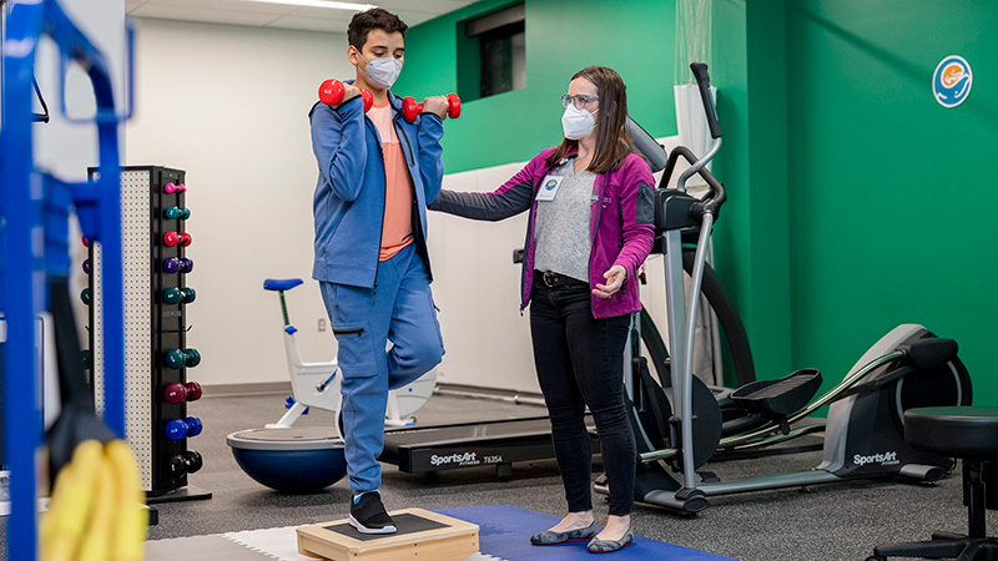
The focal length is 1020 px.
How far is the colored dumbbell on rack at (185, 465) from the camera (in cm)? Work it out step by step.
Edges: (167, 468), (202, 458)
Actual size: about 14.7 cm
Size in pixels = sqrt((202 - 167)^2 + (468 - 458)^2) = 36 px
Depth = focal length * actual size / size in pixels = 1020 * 14.7 / 36 = 416.5 cm
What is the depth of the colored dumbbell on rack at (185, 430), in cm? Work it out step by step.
Edges: (164, 432), (202, 424)
Actual size: about 15.3 cm
Size in pixels = sqrt((202 - 164)^2 + (432 - 424)^2) = 39 px
Depth = focal length * actual size / size in pixels = 1020 * 15.3 / 39 = 400.2 cm
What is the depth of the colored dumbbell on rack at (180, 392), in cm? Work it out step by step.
Edges: (163, 395), (202, 389)
Actual size: about 15.3 cm
Size in pixels = sqrt((202 - 163)^2 + (395 - 389)^2) = 39 px
Depth = focal length * actual size / size in pixels = 1020 * 15.3 / 39 = 400.2 cm
